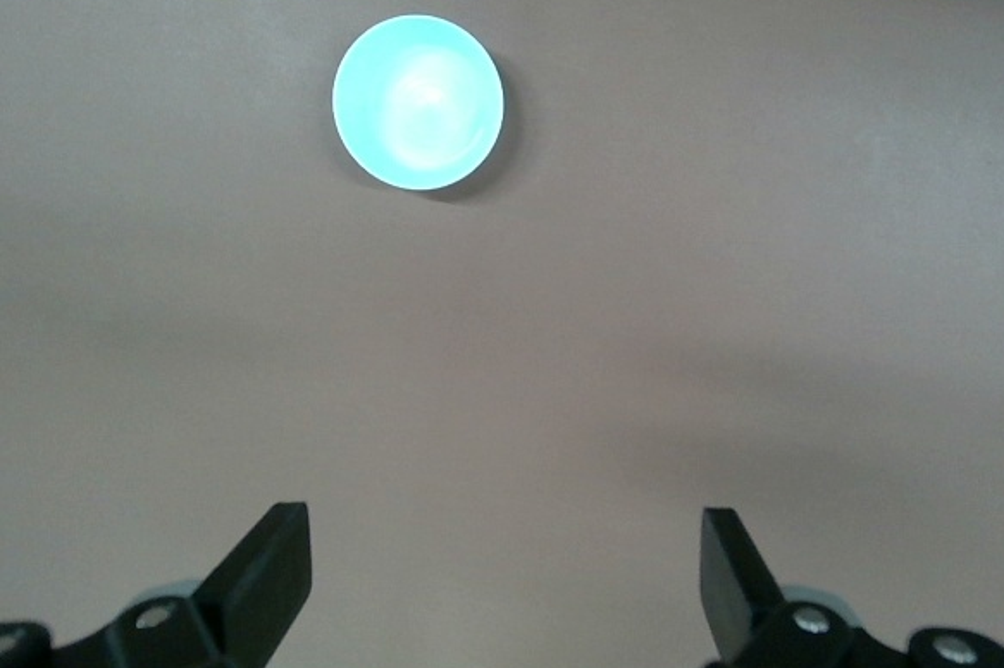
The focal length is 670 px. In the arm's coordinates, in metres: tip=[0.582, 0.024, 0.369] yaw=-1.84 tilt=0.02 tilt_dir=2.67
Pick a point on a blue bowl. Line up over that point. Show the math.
Blue bowl: at (419, 100)
Going straight down, the gripper lands at: (538, 293)
Gap right in the picture: about -0.088 m
Gap up in the picture: about 0.150 m
Picture right, in the arm's axes = (cos(yaw), sin(yaw)) = (cos(-1.84), sin(-1.84)) = (-0.266, -0.964)
Picture up, in the arm's axes = (-sin(yaw), cos(yaw)) = (0.964, -0.266)
Move = gap right * picture right + gap up * picture up = -0.088 * (-0.266, -0.964) + 0.150 * (0.964, -0.266) = (0.168, 0.045) m
Goal = tip + move = (0.582, 0.024) + (0.168, 0.045) = (0.750, 0.069) m
Distance to move = sqrt(0.168^2 + 0.045^2) = 0.174 m
Lined up already (within 0.02 m)? 0.174 >= 0.02, so no
